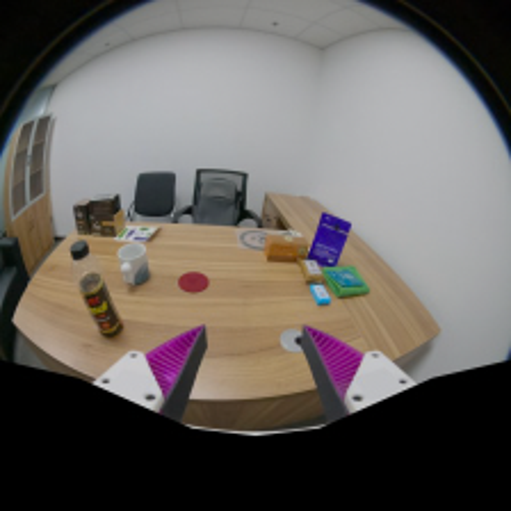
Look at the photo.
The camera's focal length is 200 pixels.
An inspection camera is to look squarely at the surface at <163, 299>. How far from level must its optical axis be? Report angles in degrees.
about 90°
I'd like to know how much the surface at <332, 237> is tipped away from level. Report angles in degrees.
about 80°
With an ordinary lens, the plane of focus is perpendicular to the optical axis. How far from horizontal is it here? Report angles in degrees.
about 58°
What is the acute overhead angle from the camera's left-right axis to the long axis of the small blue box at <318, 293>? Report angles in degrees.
about 87°
